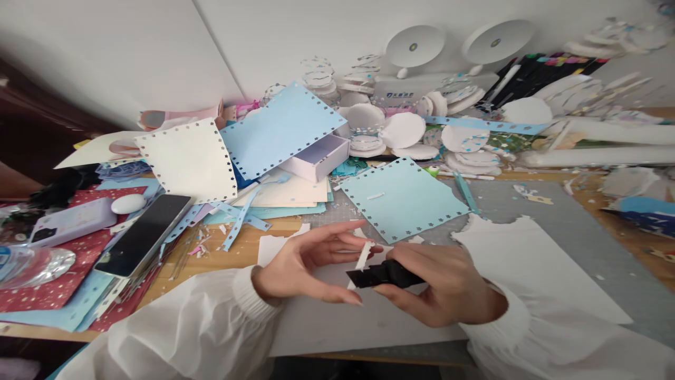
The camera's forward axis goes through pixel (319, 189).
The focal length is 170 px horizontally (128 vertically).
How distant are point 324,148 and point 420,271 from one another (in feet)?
0.928

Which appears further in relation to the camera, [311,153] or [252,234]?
[311,153]

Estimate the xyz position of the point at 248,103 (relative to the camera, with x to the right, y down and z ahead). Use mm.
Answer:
(-178, -285, 417)

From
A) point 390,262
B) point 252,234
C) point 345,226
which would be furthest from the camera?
point 252,234

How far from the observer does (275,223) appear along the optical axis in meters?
0.282

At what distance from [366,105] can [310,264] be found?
354 mm

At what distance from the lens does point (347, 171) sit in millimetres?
331

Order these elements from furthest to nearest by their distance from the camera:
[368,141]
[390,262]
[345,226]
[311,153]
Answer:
[311,153] → [368,141] → [345,226] → [390,262]

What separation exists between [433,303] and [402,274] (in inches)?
1.45

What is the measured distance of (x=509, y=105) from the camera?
29.2 cm

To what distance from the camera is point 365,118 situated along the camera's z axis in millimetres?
331

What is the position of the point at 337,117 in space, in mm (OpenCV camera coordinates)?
(27, -151, 264)

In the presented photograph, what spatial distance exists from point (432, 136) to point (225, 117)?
46.0 cm

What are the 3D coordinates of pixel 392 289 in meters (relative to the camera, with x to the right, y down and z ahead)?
(0.058, 0.107, 0.135)

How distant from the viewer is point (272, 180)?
1.040ft

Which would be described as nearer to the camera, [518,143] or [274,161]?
[274,161]

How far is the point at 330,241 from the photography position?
208 mm

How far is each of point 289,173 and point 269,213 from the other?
107 mm

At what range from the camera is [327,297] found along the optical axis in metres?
0.139

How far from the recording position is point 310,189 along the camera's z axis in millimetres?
299

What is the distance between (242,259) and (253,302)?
0.099 metres

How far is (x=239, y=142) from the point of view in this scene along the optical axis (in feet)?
1.020

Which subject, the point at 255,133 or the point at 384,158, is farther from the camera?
the point at 384,158
